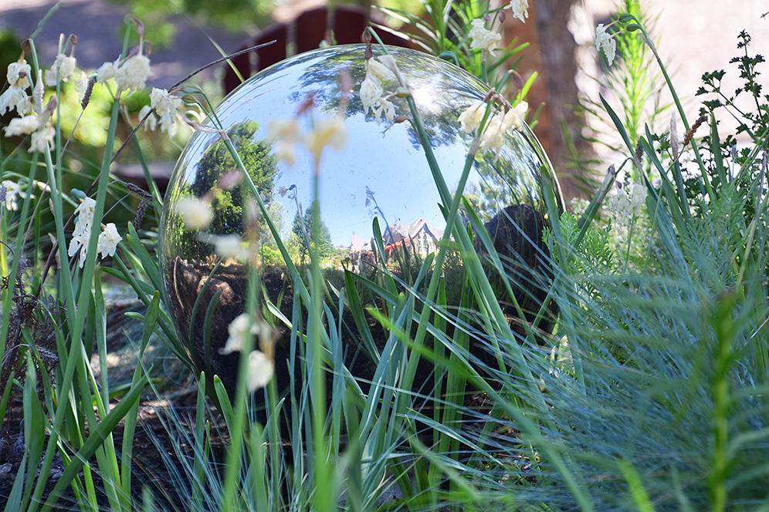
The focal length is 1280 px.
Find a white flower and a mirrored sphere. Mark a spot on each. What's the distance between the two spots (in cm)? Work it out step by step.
White flower: at (82, 229), depth ≈ 87.5 cm
Mirrored sphere: at (345, 186), depth ≈ 97.9 cm
Difference across the image ≈ 18.1 cm
Depth difference = 97.9 - 87.5 = 10.4 cm
Distance = √(difference across the image² + depth difference²) = √(18.1² + 10.4²) = 20.9 cm
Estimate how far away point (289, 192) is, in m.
0.980
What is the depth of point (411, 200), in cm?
97.8
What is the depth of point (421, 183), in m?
0.984
